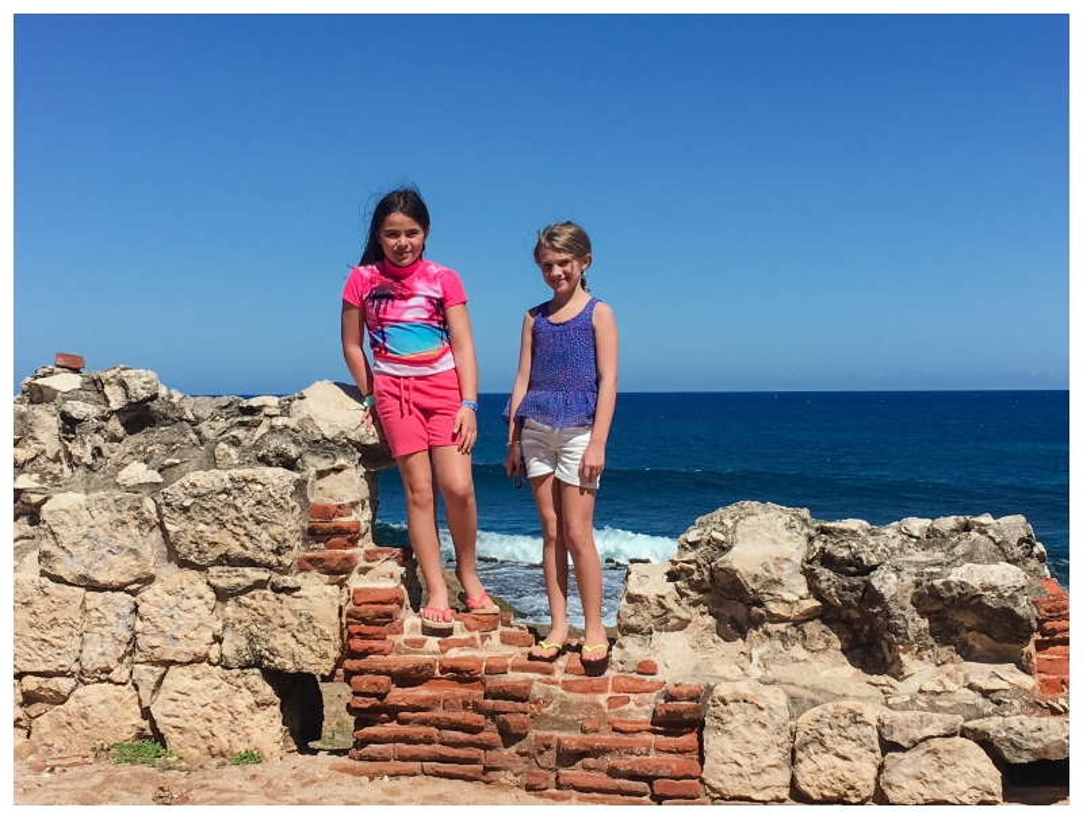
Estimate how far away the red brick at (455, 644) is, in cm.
439.5
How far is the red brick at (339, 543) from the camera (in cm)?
449.6
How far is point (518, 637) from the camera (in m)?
4.496
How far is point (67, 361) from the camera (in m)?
5.141
